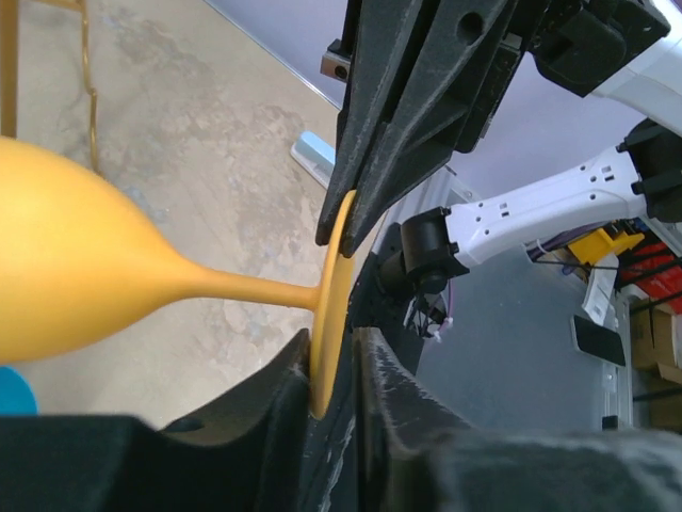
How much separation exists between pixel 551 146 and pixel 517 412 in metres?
0.415

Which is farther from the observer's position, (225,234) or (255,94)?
(255,94)

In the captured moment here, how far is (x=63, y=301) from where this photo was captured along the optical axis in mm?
131

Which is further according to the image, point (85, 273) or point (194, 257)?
point (194, 257)

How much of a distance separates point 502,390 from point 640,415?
2063 millimetres

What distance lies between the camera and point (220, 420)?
77 millimetres

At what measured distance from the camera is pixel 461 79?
173 mm

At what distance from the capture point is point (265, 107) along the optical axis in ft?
2.207

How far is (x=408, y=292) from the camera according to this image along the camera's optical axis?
1.980ft

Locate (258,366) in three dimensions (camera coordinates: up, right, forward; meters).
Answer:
(-0.121, -0.090, 0.508)

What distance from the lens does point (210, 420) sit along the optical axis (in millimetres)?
77

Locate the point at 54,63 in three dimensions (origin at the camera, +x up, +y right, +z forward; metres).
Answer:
(0.218, -0.324, 0.536)

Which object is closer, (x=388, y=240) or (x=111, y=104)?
(x=111, y=104)

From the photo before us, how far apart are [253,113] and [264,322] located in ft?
1.000

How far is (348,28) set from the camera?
0.642 feet

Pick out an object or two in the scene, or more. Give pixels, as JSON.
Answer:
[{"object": "wine glass", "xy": [14, 277]}]

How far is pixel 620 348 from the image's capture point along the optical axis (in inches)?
33.76

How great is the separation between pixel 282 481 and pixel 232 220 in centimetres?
51.4
